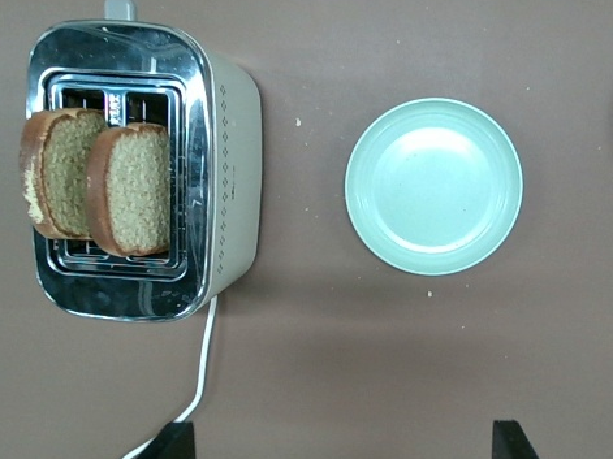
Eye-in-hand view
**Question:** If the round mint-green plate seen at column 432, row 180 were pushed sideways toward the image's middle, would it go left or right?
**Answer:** left

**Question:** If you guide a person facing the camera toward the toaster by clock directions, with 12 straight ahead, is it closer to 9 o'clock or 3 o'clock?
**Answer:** 3 o'clock

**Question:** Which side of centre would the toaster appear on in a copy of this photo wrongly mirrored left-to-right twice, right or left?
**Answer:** left

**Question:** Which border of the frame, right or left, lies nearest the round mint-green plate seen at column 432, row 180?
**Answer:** right

